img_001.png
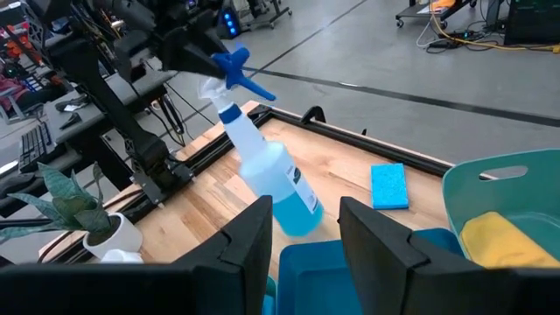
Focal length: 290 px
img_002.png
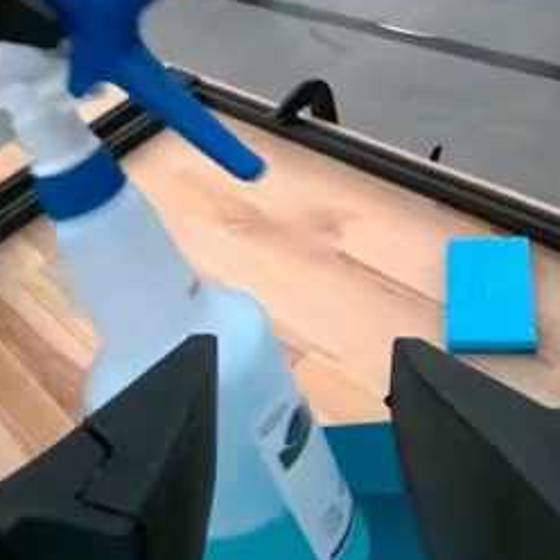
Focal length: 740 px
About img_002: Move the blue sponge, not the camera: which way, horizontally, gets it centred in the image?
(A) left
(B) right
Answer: (A) left
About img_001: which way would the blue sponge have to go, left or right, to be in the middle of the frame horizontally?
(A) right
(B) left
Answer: (B) left
